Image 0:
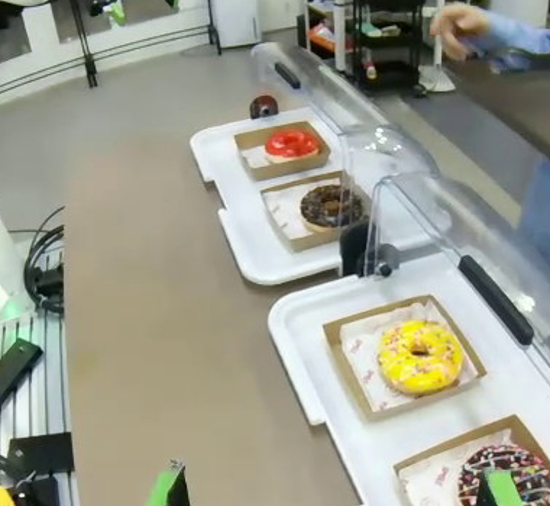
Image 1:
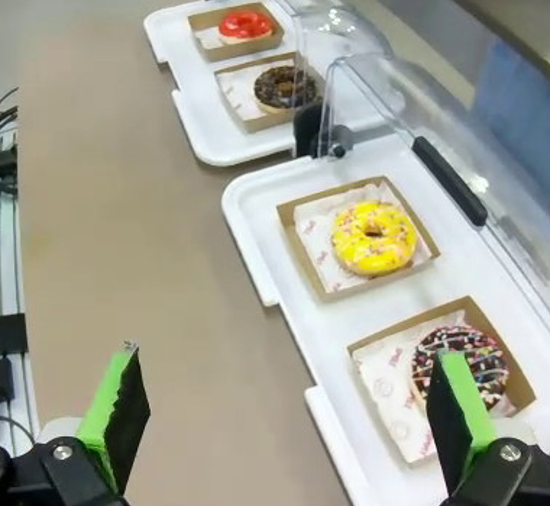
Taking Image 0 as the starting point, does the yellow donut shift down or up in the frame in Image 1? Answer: up
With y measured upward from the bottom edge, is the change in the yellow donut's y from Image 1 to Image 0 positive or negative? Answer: negative
